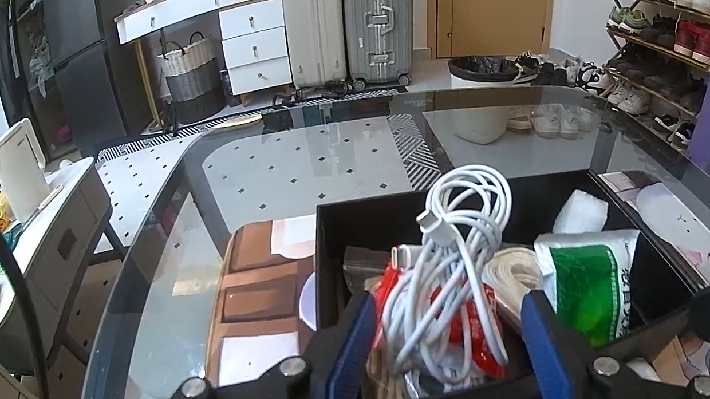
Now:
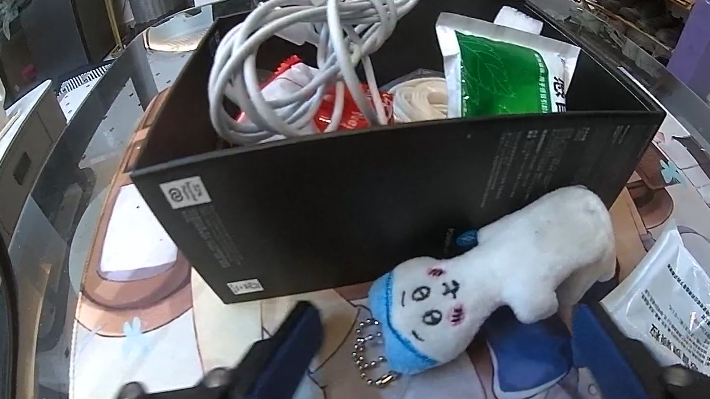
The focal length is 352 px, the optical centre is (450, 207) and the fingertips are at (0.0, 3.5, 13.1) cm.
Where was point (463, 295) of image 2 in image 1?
out of view
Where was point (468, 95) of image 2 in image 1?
[562, 304]
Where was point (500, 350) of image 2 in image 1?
out of view
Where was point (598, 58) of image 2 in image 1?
[652, 240]
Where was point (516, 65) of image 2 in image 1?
[595, 268]
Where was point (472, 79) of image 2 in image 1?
[564, 291]
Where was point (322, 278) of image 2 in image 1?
out of view
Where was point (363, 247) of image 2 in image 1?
out of view
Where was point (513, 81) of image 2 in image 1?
[592, 281]
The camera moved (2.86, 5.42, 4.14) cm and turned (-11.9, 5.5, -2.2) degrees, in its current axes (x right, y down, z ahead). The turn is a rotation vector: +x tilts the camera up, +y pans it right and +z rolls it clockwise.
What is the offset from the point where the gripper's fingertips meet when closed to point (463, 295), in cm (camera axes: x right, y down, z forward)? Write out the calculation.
Same point in image 1: out of view, so can't triangulate
Depth ≈ 10.7 cm
Right of the camera = (x − centre x) × depth ÷ focal length = (463 − 450) × 10.7 ÷ 352 = 0.4 cm
Down from the camera = (y − centre y) × depth ÷ focal length = (295 − 207) × 10.7 ÷ 352 = 2.7 cm
Offset = (right, down, depth) − fingertips = (0.4, 2.7, 10.7) − (0.0, 3.5, 13.1) = (0.4, -0.8, -2.4) cm
Between the fingers? maybe
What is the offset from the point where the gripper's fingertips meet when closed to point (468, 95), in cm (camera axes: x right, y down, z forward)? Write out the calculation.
Same point in image 1: (562, 304)
Lens distortion: too large to triangulate
Depth ≈ 12.2 cm
Right of the camera = (x − centre x) × depth ÷ focal length = (468 − 450) × 12.2 ÷ 352 = 0.6 cm
Down from the camera = (y − centre y) × depth ÷ focal length = (95 − 207) × 12.2 ÷ 352 = -3.9 cm
Offset = (right, down, depth) − fingertips = (0.6, -3.9, 12.2) − (0.0, 3.5, 13.1) = (0.6, -7.4, -0.9) cm
Between the fingers? no
